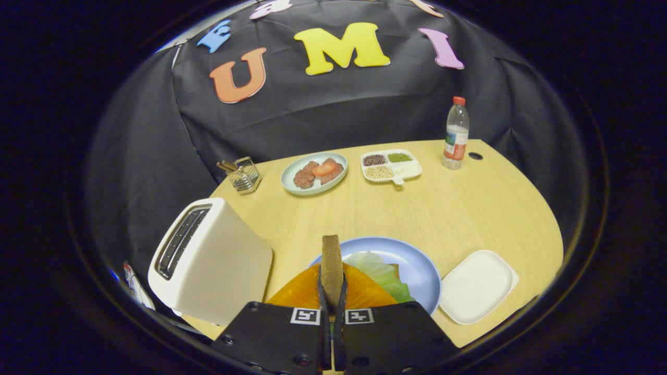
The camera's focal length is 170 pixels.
Which of the point at [333, 283] and the point at [213, 171] is the camera farther from?
Answer: The farther one is the point at [213, 171].
Quick one: the point at [236, 271] nearer the lens than the point at [380, 83]?
Answer: yes
Quick one: depth of the point at [313, 149]? Measure in meters.
Answer: Roughly 0.740 metres from the viewpoint.
What's the depth of the point at [232, 237] in this frame? Measure in meters.
Answer: Somewhere near 0.193 metres.
Give me the range from the camera to the point at [283, 156]. Measure in meters.
Answer: About 0.757 metres.
